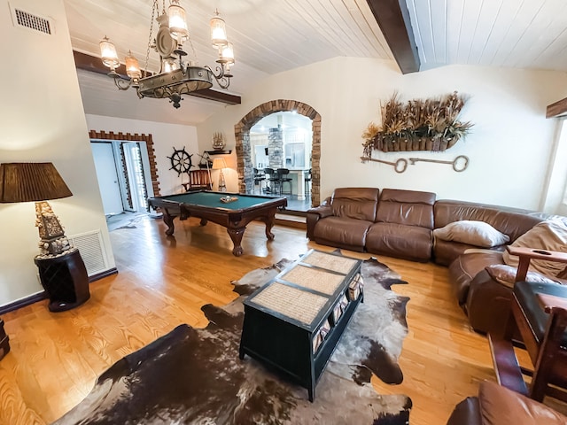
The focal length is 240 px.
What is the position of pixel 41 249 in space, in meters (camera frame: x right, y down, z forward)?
(-2.32, 0.35, 2.30)

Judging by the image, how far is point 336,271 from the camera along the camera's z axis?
6.43ft

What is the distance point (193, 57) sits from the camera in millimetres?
3975

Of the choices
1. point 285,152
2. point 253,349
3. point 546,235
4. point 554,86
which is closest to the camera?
point 253,349

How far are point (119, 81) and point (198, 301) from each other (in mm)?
4248

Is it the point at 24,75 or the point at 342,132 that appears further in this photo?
the point at 342,132

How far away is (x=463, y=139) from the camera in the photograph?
3.51 metres

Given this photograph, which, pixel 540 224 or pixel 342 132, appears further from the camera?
pixel 342 132

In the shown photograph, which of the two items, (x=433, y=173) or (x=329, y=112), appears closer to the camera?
(x=433, y=173)

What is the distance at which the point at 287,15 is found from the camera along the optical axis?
2.84 m

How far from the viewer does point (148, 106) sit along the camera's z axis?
5.47 m

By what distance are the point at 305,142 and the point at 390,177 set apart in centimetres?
579

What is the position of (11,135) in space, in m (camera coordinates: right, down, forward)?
(-2.48, -0.70, 2.19)

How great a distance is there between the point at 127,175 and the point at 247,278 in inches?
239

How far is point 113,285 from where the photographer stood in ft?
9.09

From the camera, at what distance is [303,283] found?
178 centimetres

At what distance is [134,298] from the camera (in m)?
2.49

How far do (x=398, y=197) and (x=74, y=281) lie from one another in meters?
4.23

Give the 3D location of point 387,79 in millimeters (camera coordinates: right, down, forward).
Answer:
(1680, -2152, 3879)

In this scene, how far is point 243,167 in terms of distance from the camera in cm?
613

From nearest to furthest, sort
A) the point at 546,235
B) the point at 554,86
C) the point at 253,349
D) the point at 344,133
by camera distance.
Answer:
the point at 253,349
the point at 546,235
the point at 554,86
the point at 344,133

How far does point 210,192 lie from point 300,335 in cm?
436

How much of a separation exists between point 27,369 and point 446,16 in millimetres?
4290
